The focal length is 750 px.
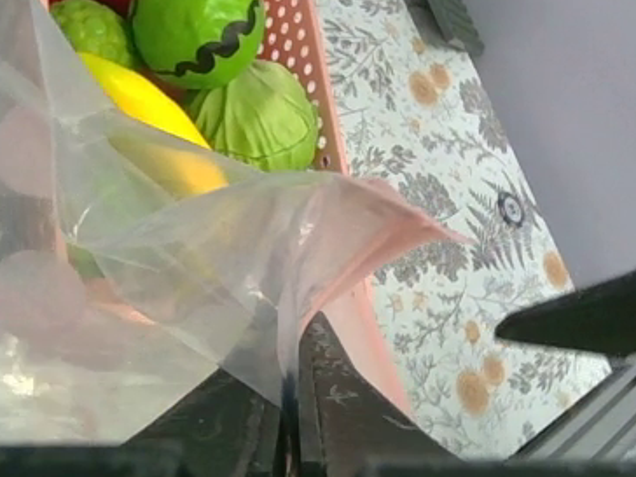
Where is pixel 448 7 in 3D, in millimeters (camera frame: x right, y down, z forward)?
(142, -253, 825)

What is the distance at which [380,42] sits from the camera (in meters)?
0.741

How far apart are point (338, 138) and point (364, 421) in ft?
1.454

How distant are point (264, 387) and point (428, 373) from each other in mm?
543

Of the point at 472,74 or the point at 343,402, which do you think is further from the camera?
the point at 472,74

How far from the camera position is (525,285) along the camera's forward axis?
0.758 m

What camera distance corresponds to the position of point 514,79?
857 mm

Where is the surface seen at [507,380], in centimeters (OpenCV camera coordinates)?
(17.3, 13.0, 69.4)

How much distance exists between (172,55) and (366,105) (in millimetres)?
291

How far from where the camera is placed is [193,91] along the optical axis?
1.576 feet

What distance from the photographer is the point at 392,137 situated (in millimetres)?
703

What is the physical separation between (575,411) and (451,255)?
0.675 ft

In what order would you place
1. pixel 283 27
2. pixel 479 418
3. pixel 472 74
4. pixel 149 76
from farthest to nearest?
pixel 472 74, pixel 479 418, pixel 283 27, pixel 149 76

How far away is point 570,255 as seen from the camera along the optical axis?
2.822 feet

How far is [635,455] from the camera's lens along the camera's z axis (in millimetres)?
778

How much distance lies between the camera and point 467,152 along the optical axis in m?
0.774

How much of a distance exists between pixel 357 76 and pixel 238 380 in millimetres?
624

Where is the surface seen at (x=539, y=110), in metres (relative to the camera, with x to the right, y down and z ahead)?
(0.248, -0.143, 0.847)

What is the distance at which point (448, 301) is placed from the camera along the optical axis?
26.55 inches

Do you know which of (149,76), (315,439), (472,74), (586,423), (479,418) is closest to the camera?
(315,439)

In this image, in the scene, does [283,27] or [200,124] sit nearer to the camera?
[200,124]

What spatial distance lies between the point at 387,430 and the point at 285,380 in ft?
0.071

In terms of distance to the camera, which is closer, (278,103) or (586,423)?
(278,103)
